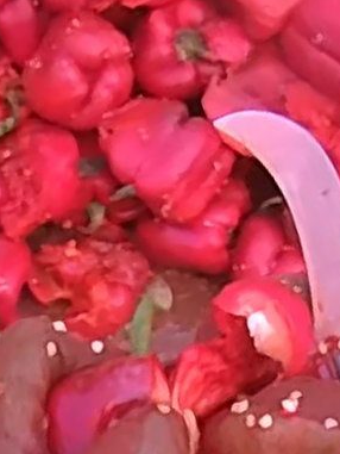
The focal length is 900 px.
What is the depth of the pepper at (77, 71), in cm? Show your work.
Edges: (79, 12), (79, 131)
Actual size ≈ 10.1 cm
Size in pixels = 131 - 12 = 119 px
Depth = focal length · actual size / size in pixels = 900 · 10.1 / 119 = 76.4 cm
